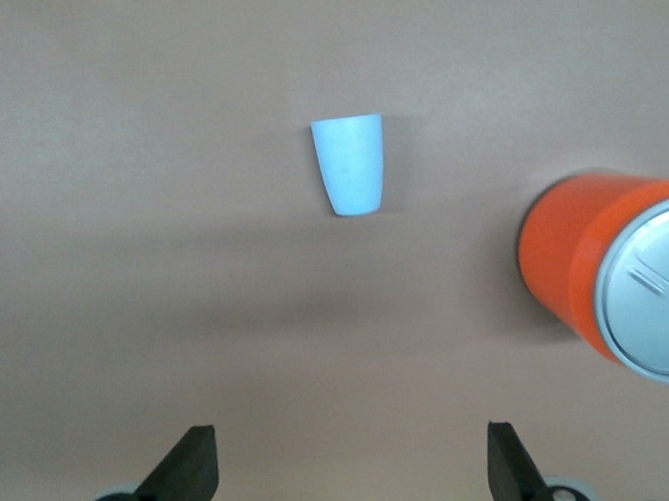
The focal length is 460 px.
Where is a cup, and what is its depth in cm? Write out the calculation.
Position in the image: (348, 164)
Edge pixels: (346, 116), (357, 214)
Span in pixels = sqrt((357 - 346)^2 + (214 - 116)^2) = 99 px
Real span: about 10.5 cm
Distance from the camera = focal length * real span / span in pixels = 460 * 10.5 / 99 = 48.8 cm
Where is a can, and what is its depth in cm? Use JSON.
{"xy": [594, 274], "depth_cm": 38.4}
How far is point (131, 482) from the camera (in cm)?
65.2
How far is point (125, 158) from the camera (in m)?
0.550
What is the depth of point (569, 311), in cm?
43.2
